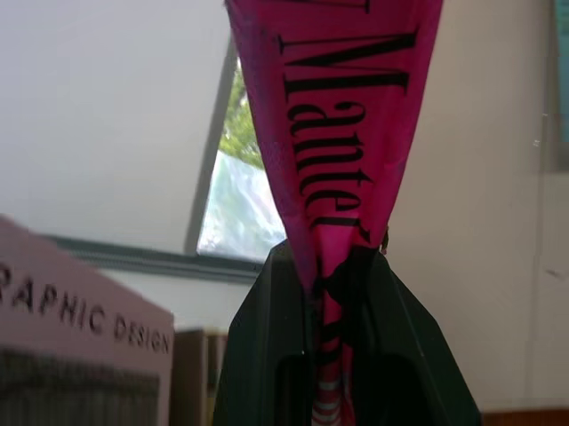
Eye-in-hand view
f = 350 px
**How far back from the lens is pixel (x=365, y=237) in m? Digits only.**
0.06

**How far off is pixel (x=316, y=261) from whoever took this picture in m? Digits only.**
0.06

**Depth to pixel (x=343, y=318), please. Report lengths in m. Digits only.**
0.07

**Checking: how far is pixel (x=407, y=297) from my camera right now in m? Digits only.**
0.07

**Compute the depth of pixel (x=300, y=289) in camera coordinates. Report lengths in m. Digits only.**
0.07

